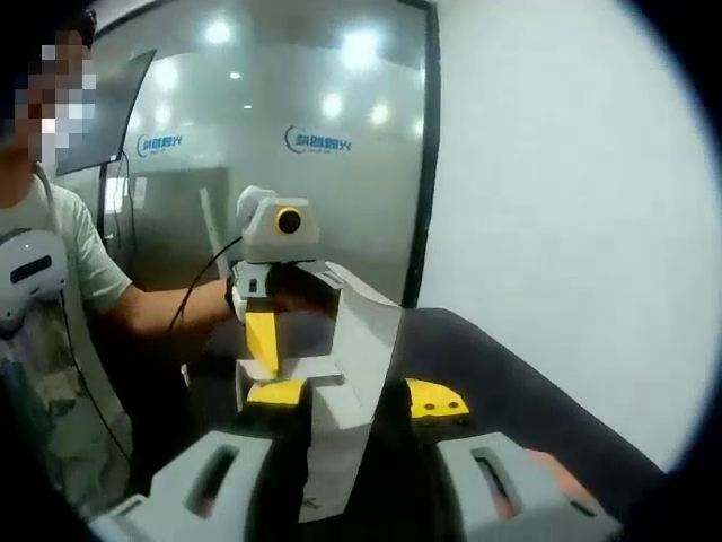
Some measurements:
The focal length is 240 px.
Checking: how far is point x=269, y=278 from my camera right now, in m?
0.205
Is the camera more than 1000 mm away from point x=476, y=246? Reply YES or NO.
NO
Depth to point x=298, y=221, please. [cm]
21.4
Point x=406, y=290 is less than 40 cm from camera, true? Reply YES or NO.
NO
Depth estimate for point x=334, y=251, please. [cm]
88.3
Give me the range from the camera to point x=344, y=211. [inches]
33.5
